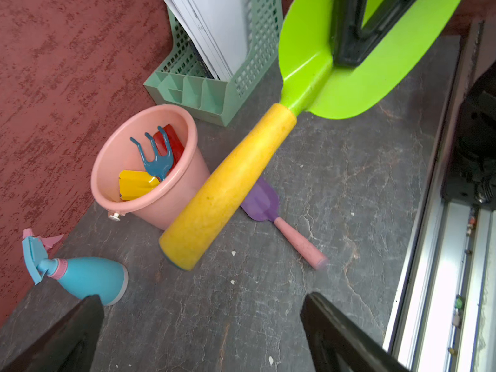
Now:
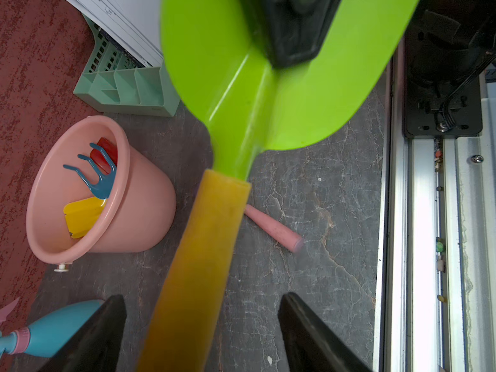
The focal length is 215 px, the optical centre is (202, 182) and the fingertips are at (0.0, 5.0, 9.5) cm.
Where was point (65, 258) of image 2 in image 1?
[120, 208]
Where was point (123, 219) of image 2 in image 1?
[171, 196]
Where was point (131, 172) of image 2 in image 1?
[192, 157]
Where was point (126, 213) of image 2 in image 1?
[174, 192]
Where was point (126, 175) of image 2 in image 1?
[190, 157]
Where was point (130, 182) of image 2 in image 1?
[188, 166]
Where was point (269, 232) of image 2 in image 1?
[296, 245]
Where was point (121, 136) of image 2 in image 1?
[193, 125]
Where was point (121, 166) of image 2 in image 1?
[189, 148]
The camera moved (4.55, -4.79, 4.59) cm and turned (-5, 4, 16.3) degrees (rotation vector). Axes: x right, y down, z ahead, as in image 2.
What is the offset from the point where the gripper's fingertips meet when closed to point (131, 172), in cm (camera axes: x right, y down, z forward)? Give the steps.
Same point in image 1: (192, 157)
Lens distortion: small
Without the rotation = (192, 157) rotated by (5, -4, -16.3) degrees = (167, 144)
Shift in x = 167 - 131 = 36 px
Pixels from centre = 167 - 202 = -35 px
Depth = (focal length × move right - pixels from centre × move ahead) / shift = (215 × 4.55 - (-35) × 4.59) / 36 = (978.25 - (-160.65)) / 36 = 1138.9 / 36 = 31.6 cm
Right of the camera = (x - centre x) × depth / focal length = (131 - 202) × 31.6 / 215 = -10.4 cm
Down from the camera = (y - centre y) × depth / focal length = (172 - 182) × 31.6 / 215 = -1.5 cm
Offset = (right, down, depth) - fingertips = (-10.4, -1.5, 31.6) - (0.0, 5.0, 9.5) = (-10.4, -6.5, 22.1) cm
Would closing now pinch that exact spot? no
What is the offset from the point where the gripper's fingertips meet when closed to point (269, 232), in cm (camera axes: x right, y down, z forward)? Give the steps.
Same point in image 1: (296, 245)
Lens distortion: small
Without the rotation = (296, 245) rotated by (5, -4, -16.3) degrees = (288, 198)
Shift in y = 198 - 232 = -34 px
Pixels from centre = 198 - 182 = 16 px
Depth = (focal length × move down - pixels from centre × move ahead) / shift = (215 × (-4.79) - 16 × 4.59) / (-34) = (-1029.85 - 73.44) / (-34) = -1103.29 / (-34) = 32.4 cm
Right of the camera ≈ 10.2 cm
Down from the camera ≈ 7.0 cm
Offset = (right, down, depth) - fingertips = (10.2, 7.0, 32.4) - (0.0, 5.0, 9.5) = (10.2, 2.0, 22.9) cm
Would closing now pinch that exact spot? no
